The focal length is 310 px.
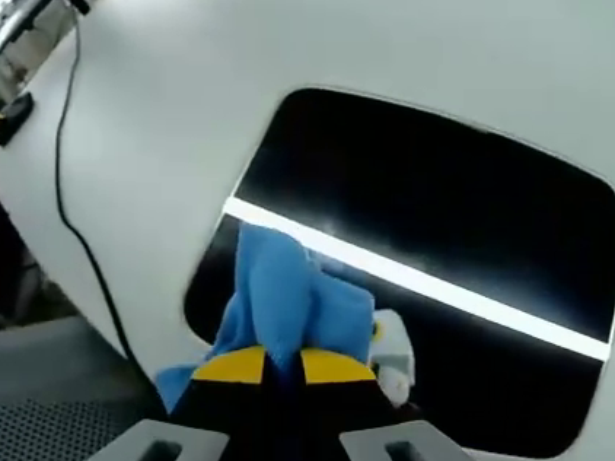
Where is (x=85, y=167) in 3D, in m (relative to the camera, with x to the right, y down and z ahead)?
(-0.186, -0.052, 0.207)

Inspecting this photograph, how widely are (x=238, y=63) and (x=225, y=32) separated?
0.056 metres

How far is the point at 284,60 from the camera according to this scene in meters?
0.196

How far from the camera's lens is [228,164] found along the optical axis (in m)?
0.174

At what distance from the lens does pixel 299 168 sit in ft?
0.526

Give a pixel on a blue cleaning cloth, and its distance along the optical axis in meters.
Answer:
(284, 299), 0.112 meters

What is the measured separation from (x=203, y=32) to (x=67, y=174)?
184 mm

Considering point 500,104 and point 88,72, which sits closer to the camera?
point 500,104

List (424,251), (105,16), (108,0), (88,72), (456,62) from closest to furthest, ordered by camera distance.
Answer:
1. (424,251)
2. (456,62)
3. (88,72)
4. (105,16)
5. (108,0)

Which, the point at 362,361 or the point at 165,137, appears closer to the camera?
the point at 362,361

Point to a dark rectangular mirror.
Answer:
[442,226]

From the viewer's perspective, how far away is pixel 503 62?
16.4 cm

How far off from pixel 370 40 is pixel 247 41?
0.100 m

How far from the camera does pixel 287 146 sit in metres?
0.166

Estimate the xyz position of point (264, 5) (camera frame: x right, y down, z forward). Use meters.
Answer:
(-0.034, -0.210, 0.230)

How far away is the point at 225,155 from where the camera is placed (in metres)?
0.177

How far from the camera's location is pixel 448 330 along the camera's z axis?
0.398 feet

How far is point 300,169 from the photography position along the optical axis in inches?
6.30

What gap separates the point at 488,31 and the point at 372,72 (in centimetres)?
11.8

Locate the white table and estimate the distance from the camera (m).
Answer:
[223,44], 0.218 m
